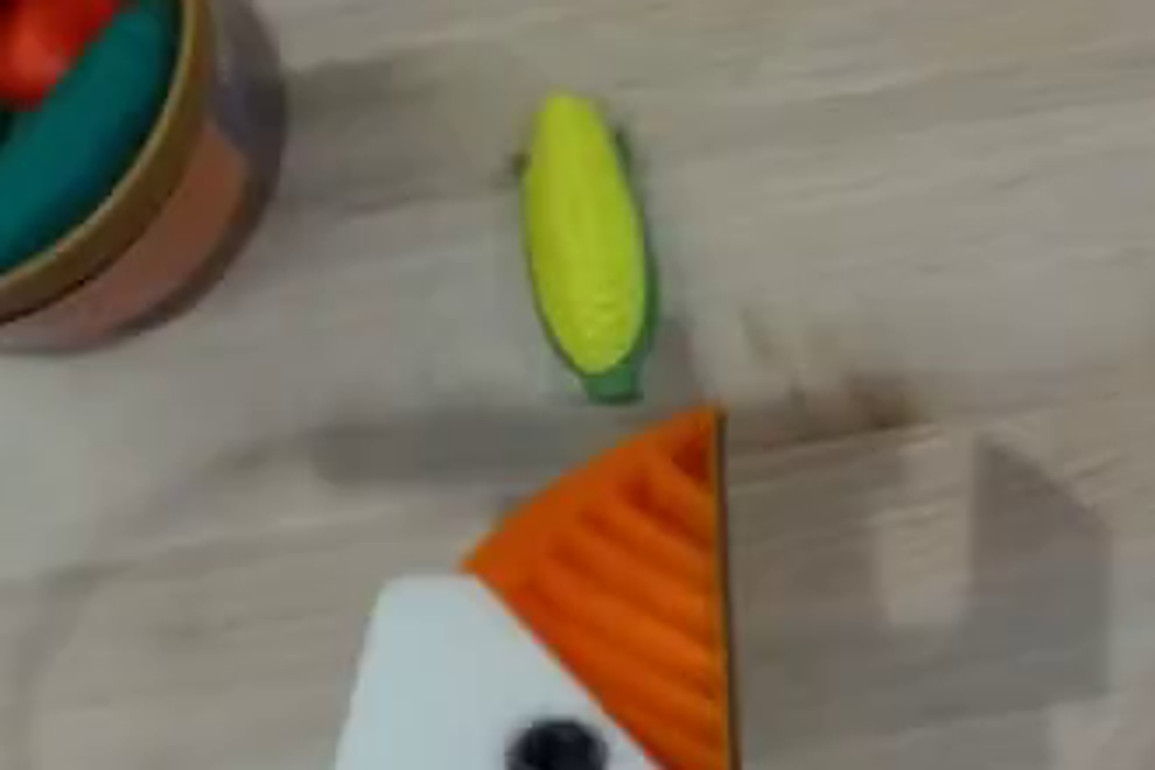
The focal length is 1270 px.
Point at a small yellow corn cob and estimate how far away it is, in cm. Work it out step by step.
Location: (586, 232)
Opposite edges: (557, 95), (616, 404)
Apparent size = √((616 − 557)² + (404 − 95)²) = 315 px
Physical size ≈ 9.3 cm
Depth = focal length × physical size / apparent size = 1270 × 9.3 / 315 = 37.5 cm
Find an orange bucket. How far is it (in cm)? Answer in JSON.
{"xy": [99, 250], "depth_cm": 31.0}
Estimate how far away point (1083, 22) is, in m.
0.45
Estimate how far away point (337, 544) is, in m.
0.38
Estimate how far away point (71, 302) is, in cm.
32.3
